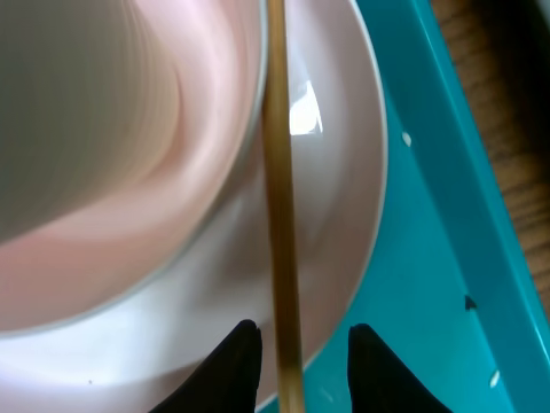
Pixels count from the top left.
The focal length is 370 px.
> lateral offset of the plate near (107,363) from the gripper fingers?
It's 6.7 cm to the left.
> How far apart are the fingertips and the chopstick?
Around 6.4 cm, I'd say.
> Could you estimate how far the plate near (107,363) is from the camera?
That's 12.6 cm.
> Teleop question: on the wrist feed, do I drive up or down to aim at the plate near (107,363)?
Move down in the image.
